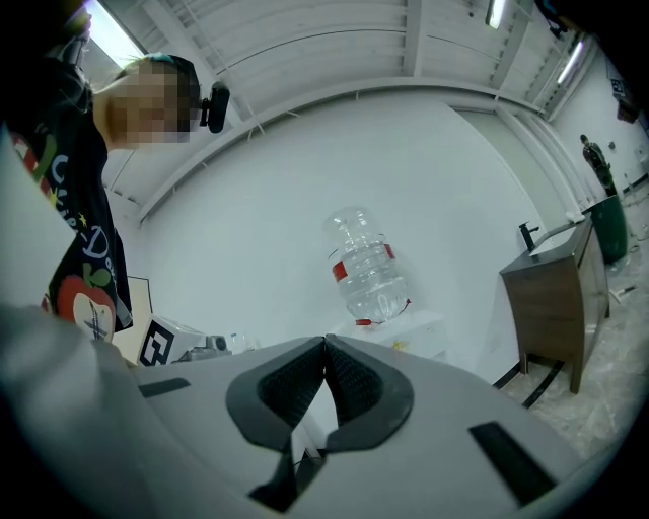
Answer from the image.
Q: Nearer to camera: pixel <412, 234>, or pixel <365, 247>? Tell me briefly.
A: The closer one is pixel <365, 247>.
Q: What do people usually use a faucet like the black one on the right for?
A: It is used to turn a flow of water on and off, such as for washing hands or dishes.
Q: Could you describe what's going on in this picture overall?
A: This is a fisheye view from a gripper in a bright room with white walls and a white beamed ceiling. A clear plastic container with red parts sits ahead of the dark gripper jaws, and a person in a black printed top stands at the left. On the right there is a wood-toned cabinet with a black faucet, and a dark green bin beyond it.
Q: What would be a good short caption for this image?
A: Gripper facing a clear plastic container
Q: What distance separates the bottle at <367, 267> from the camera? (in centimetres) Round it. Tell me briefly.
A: Estimated at 50 cm.
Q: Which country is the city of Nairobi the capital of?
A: Kenya
